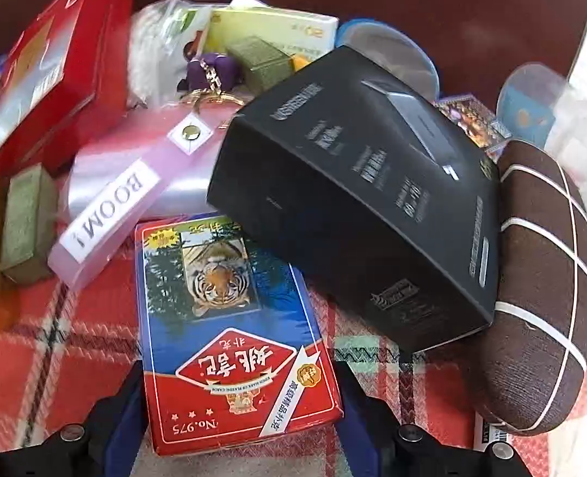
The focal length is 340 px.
Need to know how much deeper the spot at (196, 228) is than the spot at (233, 432).
A) 1.7 inches
B) 2.5 inches
A
Would you say the spot at (210, 19) or the spot at (141, 380) is farther from the camera?
A) the spot at (141, 380)
B) the spot at (210, 19)
B
The spot at (389, 131): how much farther than the spot at (391, 236)?
A) 1.0 inches
B) 0.3 inches
C) 2.1 inches
D) 0.5 inches
A
Need depth of the spot at (22, 69) from the camera.
A) 5.2 inches
B) 2.4 inches
A
